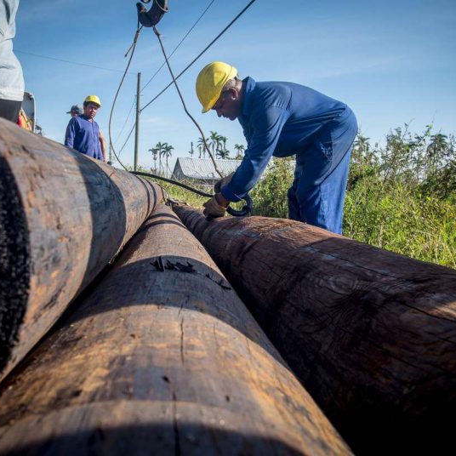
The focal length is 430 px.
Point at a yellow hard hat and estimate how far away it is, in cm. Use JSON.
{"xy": [213, 82], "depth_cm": 218.8}
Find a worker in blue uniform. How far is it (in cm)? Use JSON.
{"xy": [282, 137], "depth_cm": 222.0}
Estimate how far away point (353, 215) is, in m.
2.886
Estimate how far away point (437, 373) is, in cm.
80.8
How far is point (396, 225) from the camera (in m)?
2.599
